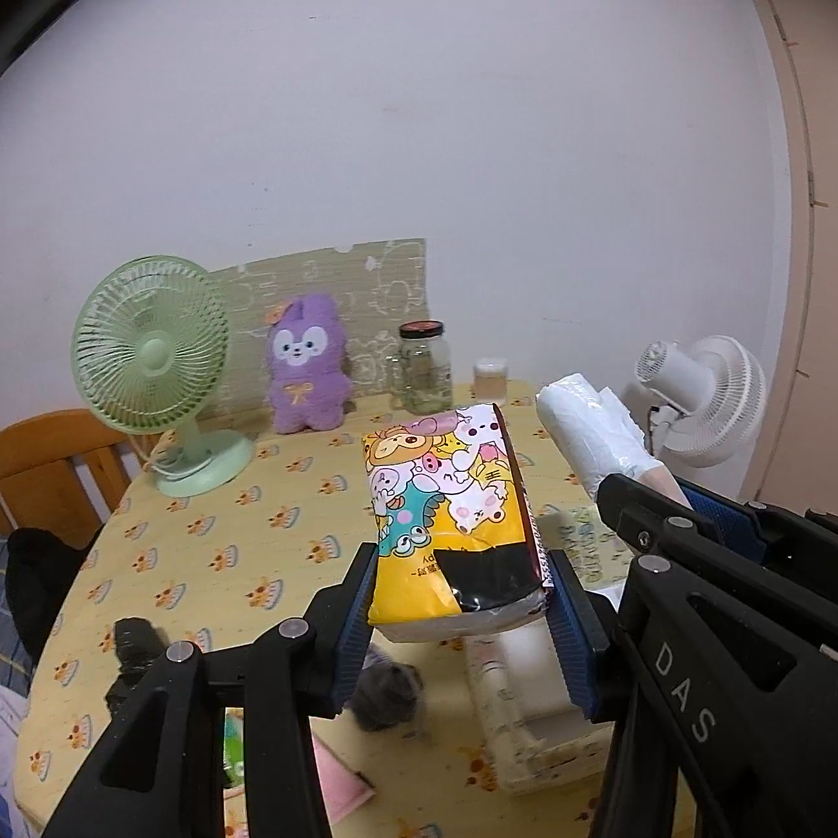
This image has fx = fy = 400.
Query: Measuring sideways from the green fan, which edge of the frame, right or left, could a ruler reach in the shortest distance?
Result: left
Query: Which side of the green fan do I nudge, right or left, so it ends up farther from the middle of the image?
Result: right
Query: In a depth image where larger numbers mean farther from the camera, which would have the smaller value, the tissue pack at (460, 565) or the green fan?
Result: the tissue pack
